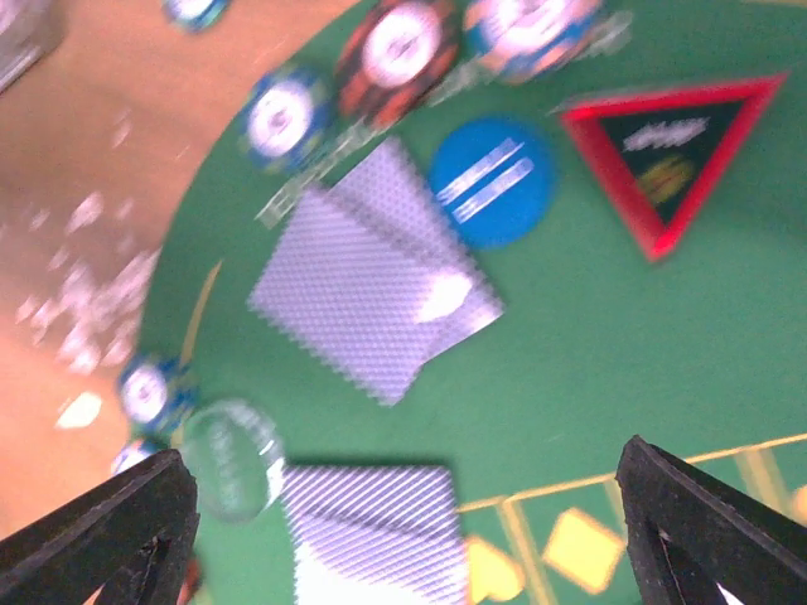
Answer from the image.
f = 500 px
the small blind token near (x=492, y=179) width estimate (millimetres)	44
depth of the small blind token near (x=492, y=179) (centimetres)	18.8
